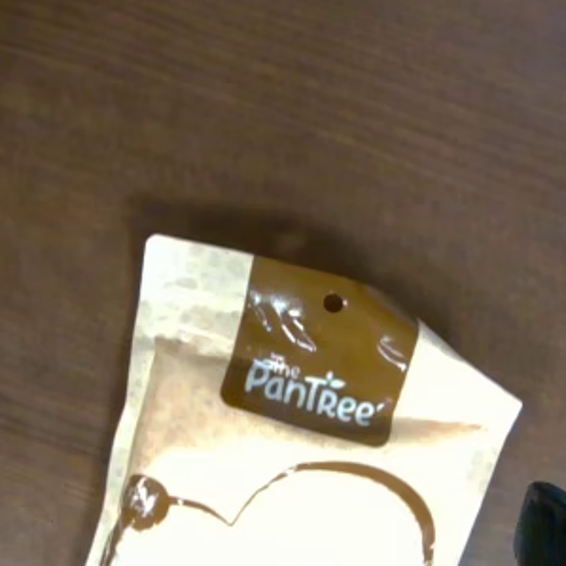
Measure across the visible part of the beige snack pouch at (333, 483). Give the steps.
Actual size ~ 15.0 cm
Edge pixels: (116, 439), (476, 512)
Size in the image = sqrt((476 - 116)**2 + (512 - 439)**2) = 367 px
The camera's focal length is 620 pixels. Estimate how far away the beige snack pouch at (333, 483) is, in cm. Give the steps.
Depth = focal length * actual size / size in the image = 620 * 15.0 / 367 = 25.3 cm
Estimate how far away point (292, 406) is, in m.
0.250
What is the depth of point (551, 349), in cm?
27.0
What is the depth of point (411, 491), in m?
0.243
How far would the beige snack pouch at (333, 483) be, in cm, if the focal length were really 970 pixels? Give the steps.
Depth = focal length * actual size / size in the image = 970 * 15.0 / 367 = 39.6 cm
